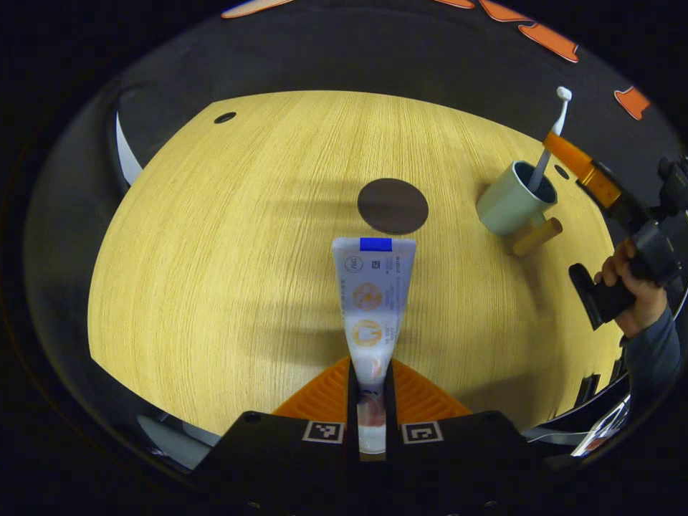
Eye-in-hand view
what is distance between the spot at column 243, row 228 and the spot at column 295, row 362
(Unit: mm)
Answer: roughly 203 mm
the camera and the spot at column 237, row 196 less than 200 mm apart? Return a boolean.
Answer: false
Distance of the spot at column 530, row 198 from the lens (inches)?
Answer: roughly 8.3 in
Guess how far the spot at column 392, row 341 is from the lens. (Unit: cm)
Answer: roughly 11.7 cm
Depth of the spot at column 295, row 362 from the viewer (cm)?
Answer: roughly 22.7 cm
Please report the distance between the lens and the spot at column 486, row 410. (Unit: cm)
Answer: roughly 19.1 cm
